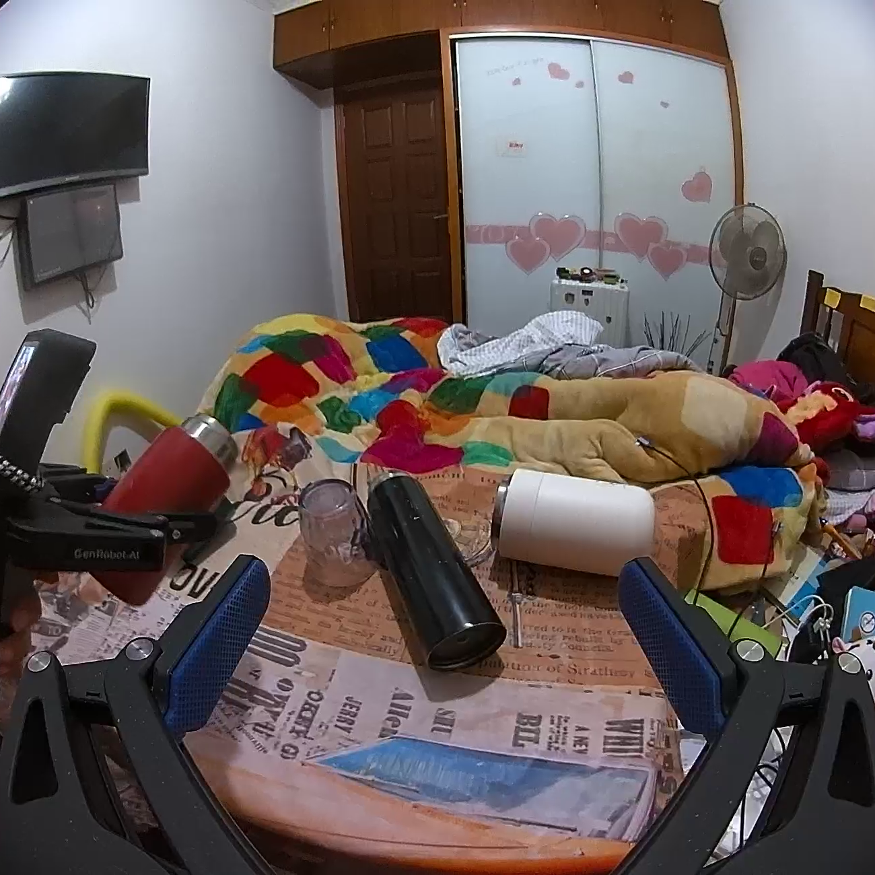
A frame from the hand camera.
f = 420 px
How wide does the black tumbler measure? Around 5.7 cm
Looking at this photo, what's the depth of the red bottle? Around 21.2 cm
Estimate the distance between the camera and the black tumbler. Around 26.8 cm
